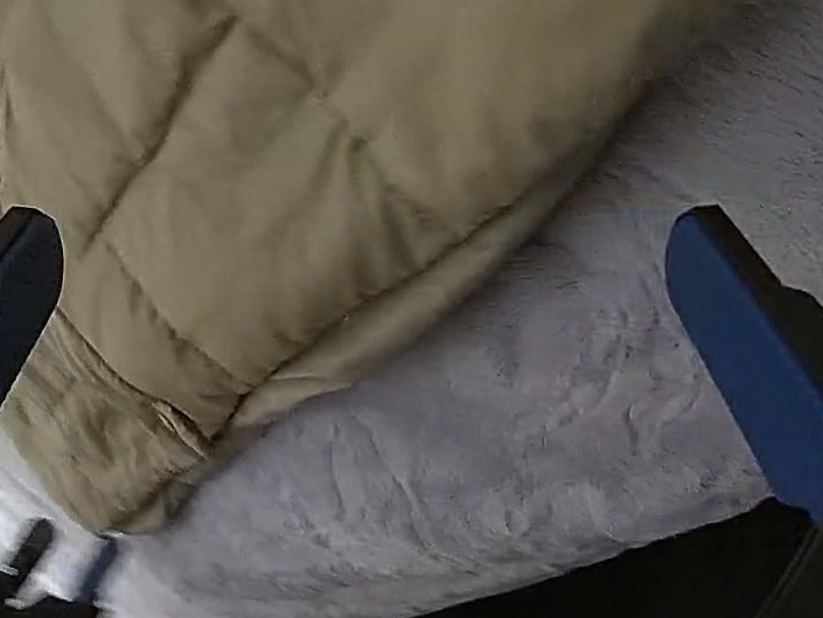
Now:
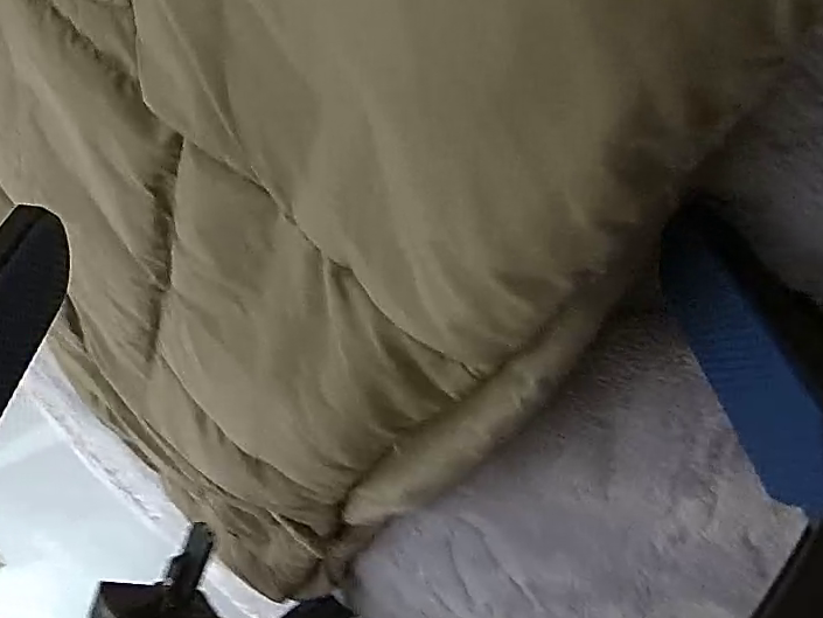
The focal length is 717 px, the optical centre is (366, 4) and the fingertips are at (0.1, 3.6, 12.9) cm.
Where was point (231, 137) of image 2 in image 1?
[300, 24]
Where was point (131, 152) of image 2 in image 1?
[179, 32]
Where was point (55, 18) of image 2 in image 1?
out of view
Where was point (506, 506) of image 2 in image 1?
[408, 395]
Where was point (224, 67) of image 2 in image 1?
out of view
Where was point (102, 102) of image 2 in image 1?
out of view
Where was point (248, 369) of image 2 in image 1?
[224, 237]
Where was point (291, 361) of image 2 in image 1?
[278, 227]
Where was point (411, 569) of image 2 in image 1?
[273, 485]
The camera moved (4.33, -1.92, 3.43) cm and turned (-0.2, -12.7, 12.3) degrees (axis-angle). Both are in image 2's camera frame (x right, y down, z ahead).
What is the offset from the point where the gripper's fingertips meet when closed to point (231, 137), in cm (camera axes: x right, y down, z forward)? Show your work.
In image 1: (300, 24)
Lens distortion: small
Without the rotation = (300, 24) rotated by (0.2, 12.7, -12.3) degrees = (464, 18)
Disparity in x = 464 − 231 = 233 px
Pixels from centre = 464 − 366 = 98 px
Depth = (focal length × move right − pixels from centre × move ahead) ÷ disparity = (717 × 4.33 − 98 × 3.43) ÷ 233 = (3104.61 − 336.14) ÷ 233 = 2768.47 ÷ 233 = 11.9 cm
Right of the camera = (x − centre x) × depth ÷ focal length = (231 − 366) × 11.9 ÷ 717 = -2.2 cm
Down from the camera = (y − centre y) × depth ÷ focal length = (137 − 4) × 11.9 ÷ 717 = 2.2 cm
Offset = (right, down, depth) − fingertips = (-2.2, 2.2, 11.9) − (0.1, 3.6, 12.9) = (-2.3, -1.4, -1.0) cm
Between the fingers? maybe
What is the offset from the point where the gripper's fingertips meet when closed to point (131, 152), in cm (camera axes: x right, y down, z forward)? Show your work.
In image 1: (179, 32)
Lens distortion: small
Without the rotation = (179, 32) rotated by (0.2, 12.7, -12.3) degrees = (350, 50)
Disparity in x = 350 − 131 = 219 px
Pixels from centre = 350 − 366 = -16 px
Depth = (focal length × move right − pixels from centre × move ahead) ÷ disparity = (717 × 4.33 − (-16) × 3.43) ÷ 219 = (3104.61 − (-54.88)) ÷ 219 = 3159.49 ÷ 219 = 14.4 cm
Right of the camera ≈ -5.0 cm
Down from the camera ≈ 3.1 cm
Offset = (right, down, depth) − fingertips = (-5.0, 3.1, 14.4) − (0.1, 3.6, 12.9) = (-5.1, -0.5, 1.5) cm
Between the fingers? no
